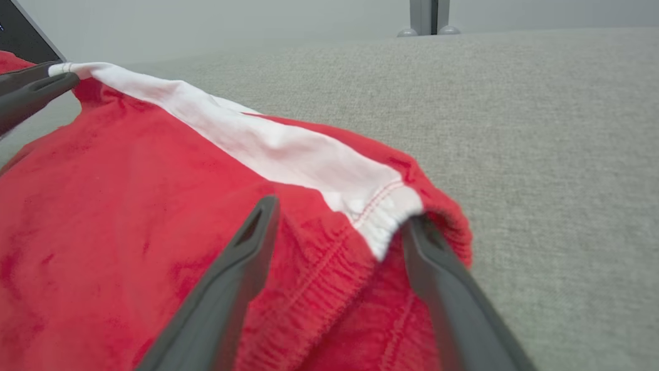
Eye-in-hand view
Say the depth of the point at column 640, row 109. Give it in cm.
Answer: Roughly 15.1 cm.
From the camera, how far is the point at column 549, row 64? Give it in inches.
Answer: Around 7.6 in.
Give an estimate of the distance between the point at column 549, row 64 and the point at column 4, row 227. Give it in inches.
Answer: Straight line: 14.0 in.
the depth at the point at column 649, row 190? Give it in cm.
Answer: It's about 12.0 cm away.
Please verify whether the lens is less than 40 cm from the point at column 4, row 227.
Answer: yes
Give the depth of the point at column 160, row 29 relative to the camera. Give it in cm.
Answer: Around 68.7 cm.
